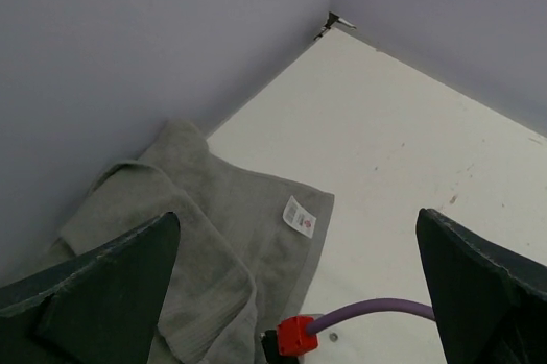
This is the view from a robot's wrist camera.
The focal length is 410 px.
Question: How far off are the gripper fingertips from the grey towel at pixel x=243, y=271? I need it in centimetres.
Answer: 27

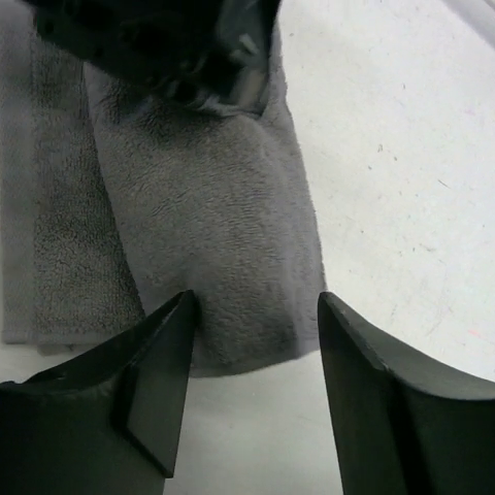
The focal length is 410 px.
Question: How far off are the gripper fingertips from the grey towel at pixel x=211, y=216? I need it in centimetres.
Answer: 4

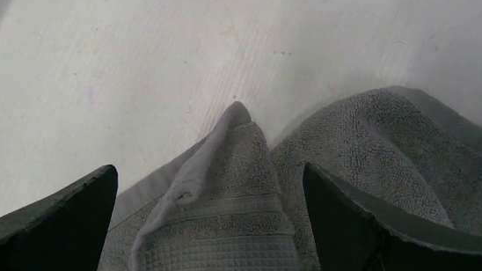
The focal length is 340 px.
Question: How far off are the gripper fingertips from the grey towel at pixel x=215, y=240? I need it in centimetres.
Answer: 7

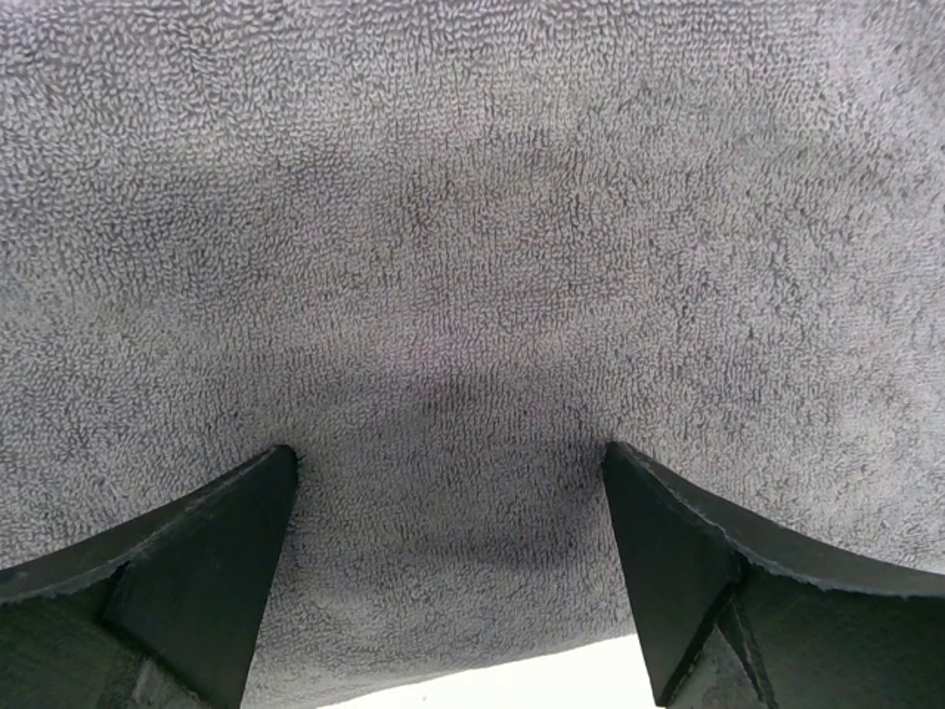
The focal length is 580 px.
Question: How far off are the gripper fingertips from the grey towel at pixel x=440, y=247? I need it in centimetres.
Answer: 5

